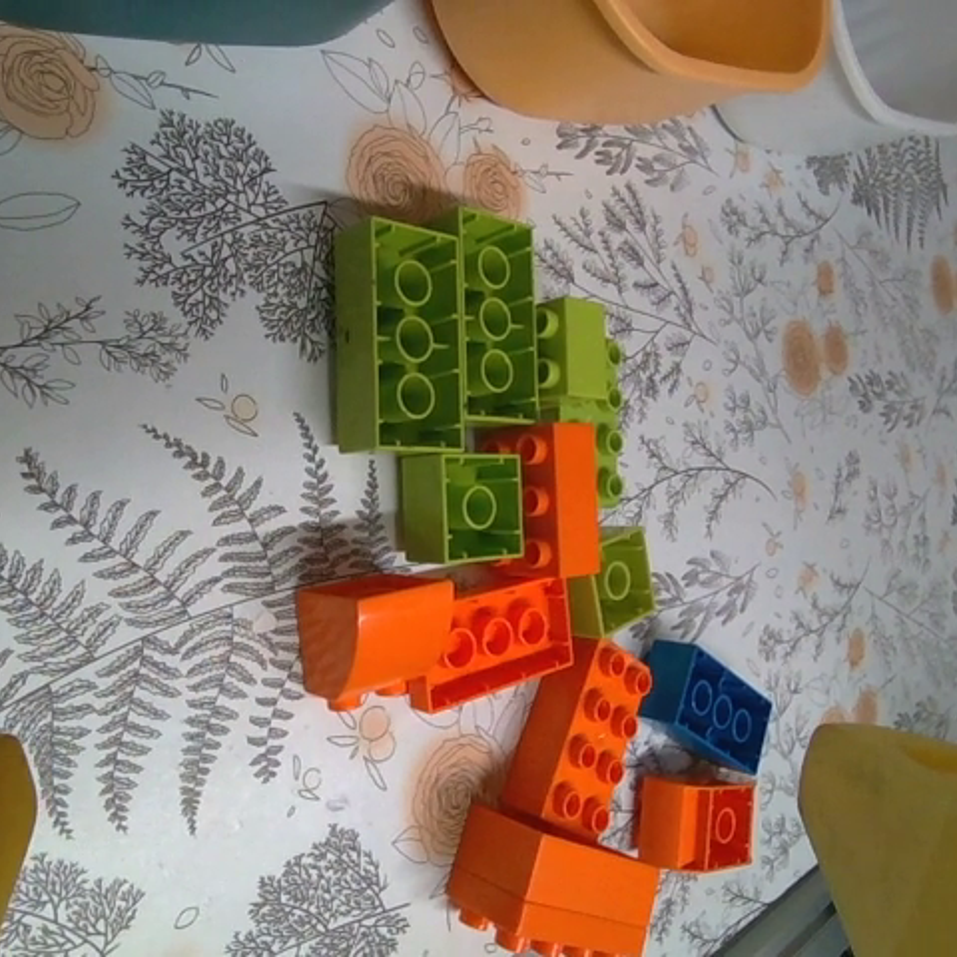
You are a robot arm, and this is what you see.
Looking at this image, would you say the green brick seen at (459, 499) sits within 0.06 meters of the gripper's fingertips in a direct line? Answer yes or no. no
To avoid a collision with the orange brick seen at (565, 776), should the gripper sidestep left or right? left
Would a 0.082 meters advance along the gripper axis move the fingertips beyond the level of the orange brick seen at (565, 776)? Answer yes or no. no
